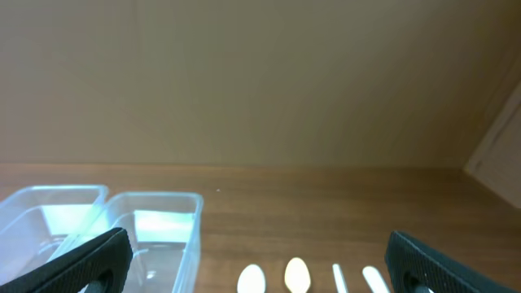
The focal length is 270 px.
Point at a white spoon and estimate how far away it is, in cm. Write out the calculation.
Pixel: (252, 279)
Opposite edges: (238, 278), (264, 278)
Size in the image = 264 - 238 = 26 px
True size ≈ 3.6 cm
Depth = focal length · true size / size in the image = 270 · 3.6 / 26 = 37.4 cm
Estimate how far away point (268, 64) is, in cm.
54.3
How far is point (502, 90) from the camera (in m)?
0.57
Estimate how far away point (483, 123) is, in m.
0.60
